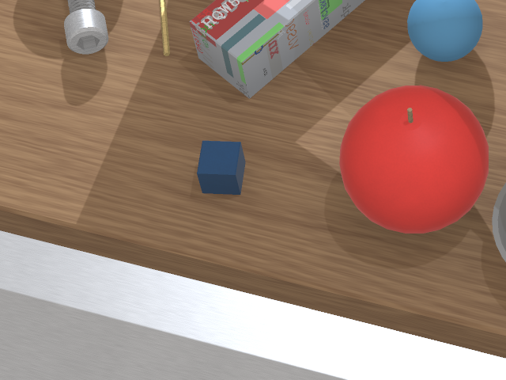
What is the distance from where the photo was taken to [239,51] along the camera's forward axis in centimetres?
98.4

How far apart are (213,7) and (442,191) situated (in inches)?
7.53

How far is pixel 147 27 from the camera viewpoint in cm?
104.9

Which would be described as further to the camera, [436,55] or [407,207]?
[436,55]

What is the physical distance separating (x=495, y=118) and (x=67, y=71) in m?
0.254

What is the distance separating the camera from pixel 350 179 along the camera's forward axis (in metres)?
0.916

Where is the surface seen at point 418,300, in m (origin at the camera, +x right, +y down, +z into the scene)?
(0.088, 0.059, 0.928)

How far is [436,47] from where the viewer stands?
0.981 meters

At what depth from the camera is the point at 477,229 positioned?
946 millimetres

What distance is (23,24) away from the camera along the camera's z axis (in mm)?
1062

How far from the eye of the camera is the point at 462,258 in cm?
93.8

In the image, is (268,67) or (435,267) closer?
(435,267)

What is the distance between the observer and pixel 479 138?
0.912 m

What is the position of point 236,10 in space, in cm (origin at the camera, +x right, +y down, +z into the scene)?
(-0.9, -10.2, 100.0)

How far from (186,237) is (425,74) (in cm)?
16.9

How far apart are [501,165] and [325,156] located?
0.098 metres
